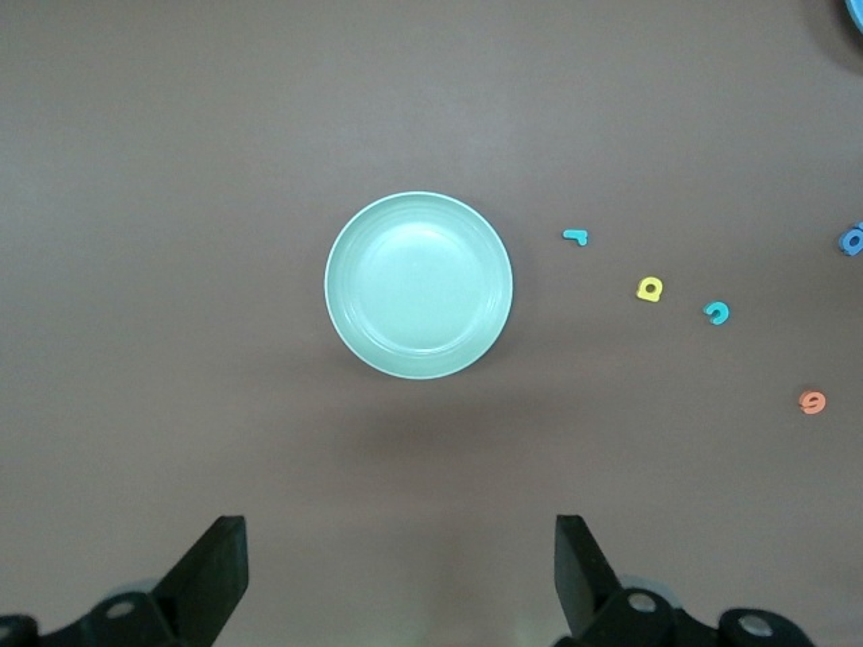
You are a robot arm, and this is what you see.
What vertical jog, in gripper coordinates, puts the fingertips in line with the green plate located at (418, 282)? The gripper should go 77 mm up.
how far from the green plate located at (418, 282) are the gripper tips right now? Around 416 mm, I'd say.
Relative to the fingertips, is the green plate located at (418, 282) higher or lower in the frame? In the frame, the green plate located at (418, 282) appears higher than the fingertips.
